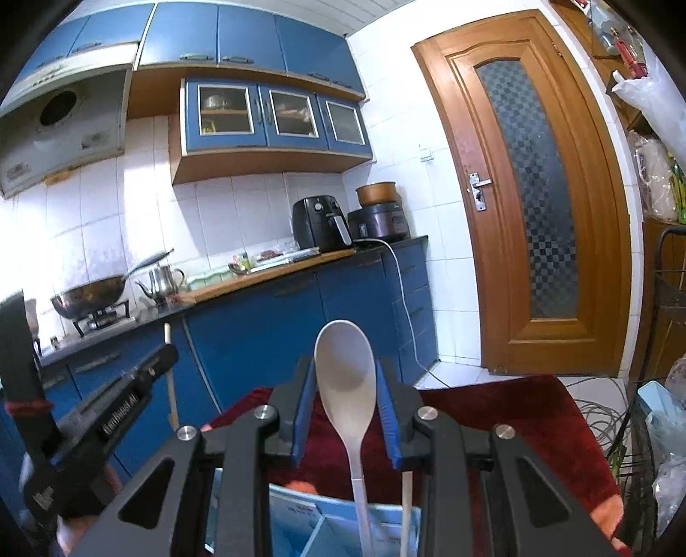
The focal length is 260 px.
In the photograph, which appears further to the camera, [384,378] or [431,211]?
[431,211]

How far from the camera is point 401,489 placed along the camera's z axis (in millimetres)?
214

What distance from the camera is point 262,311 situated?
757mm

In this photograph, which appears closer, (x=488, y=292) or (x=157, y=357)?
(x=157, y=357)

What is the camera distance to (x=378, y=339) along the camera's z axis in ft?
3.74

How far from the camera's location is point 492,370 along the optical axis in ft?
4.04

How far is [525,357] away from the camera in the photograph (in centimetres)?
106.7

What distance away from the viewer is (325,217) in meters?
1.15

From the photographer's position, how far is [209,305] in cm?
64.6

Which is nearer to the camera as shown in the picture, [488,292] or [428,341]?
[488,292]

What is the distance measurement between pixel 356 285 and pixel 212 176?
0.86 metres

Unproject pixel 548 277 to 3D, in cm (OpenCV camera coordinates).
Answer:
(93.6, -9.1, 93.3)

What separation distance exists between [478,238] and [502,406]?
100.5 cm

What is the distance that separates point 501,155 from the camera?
0.89m

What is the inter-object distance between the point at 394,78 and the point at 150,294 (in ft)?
5.56

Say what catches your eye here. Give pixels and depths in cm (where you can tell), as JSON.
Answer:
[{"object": "wire basket", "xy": [669, 300]}, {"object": "red patterned cloth", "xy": [515, 411], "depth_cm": 26.8}, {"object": "thin white handle", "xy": [406, 501], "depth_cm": 10.3}, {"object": "white spoon", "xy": [345, 360], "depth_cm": 13.0}, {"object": "blue box", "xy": [300, 514], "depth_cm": 13.4}]

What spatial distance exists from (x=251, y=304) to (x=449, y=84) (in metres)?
1.33

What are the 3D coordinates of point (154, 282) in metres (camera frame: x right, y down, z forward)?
(-0.761, -0.063, 0.862)
